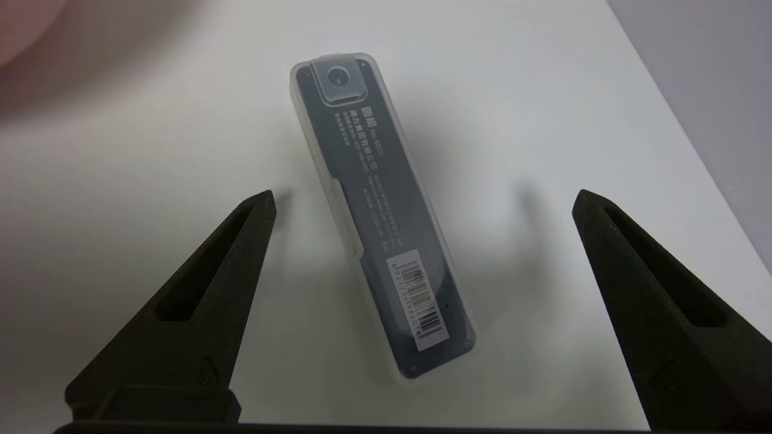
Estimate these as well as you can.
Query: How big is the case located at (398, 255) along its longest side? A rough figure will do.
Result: around 13 centimeters
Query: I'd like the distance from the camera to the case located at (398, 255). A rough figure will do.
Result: The camera is 15 centimeters from the case located at (398, 255).
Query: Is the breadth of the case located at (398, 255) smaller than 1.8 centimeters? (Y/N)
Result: N
